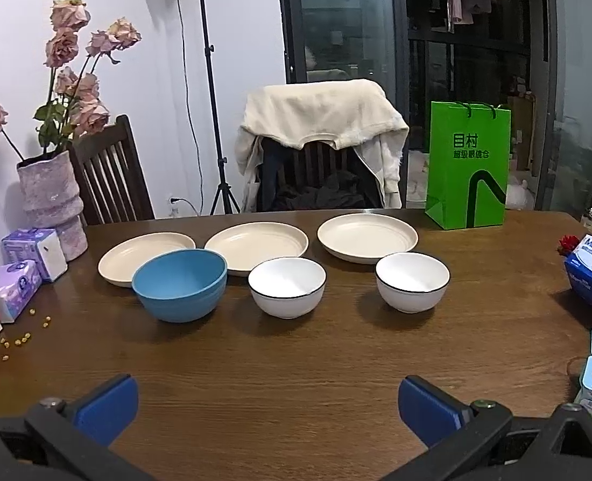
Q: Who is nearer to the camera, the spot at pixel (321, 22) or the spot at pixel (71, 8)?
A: the spot at pixel (71, 8)
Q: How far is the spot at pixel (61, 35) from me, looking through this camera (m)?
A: approximately 0.53 m
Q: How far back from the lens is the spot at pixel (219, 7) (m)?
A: approximately 1.74 m
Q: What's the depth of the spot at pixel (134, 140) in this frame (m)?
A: approximately 1.36 m
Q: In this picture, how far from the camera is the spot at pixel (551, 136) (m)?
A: approximately 2.22 m
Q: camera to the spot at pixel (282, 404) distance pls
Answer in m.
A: approximately 0.45 m
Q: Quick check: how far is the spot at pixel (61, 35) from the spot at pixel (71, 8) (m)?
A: approximately 0.08 m
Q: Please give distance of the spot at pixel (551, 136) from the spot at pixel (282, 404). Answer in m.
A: approximately 2.64 m
